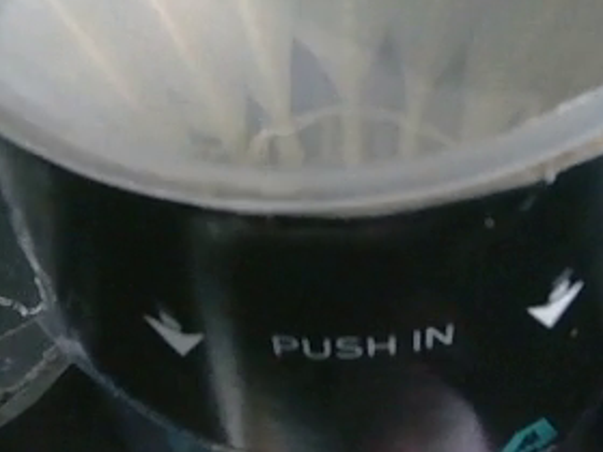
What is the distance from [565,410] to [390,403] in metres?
0.025

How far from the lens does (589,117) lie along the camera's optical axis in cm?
5.6

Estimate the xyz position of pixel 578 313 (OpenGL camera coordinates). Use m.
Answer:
(0.024, -0.008, -0.072)

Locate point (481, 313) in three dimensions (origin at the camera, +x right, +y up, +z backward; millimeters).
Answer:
(14, -7, -64)

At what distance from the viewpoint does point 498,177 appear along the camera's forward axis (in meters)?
0.055

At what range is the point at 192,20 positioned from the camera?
3.99 inches

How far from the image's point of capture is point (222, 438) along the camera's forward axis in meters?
0.079

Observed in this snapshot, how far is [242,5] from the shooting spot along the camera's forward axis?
10.3 centimetres

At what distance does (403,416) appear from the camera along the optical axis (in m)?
0.072

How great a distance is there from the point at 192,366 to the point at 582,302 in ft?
0.108

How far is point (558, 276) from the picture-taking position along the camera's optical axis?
0.065 metres

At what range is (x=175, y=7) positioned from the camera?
0.099 m

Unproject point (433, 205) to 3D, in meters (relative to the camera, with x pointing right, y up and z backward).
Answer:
(0.009, 0.001, -0.055)

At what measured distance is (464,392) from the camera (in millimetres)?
72

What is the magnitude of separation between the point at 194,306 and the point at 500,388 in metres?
0.028

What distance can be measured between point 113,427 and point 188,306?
0.051 meters
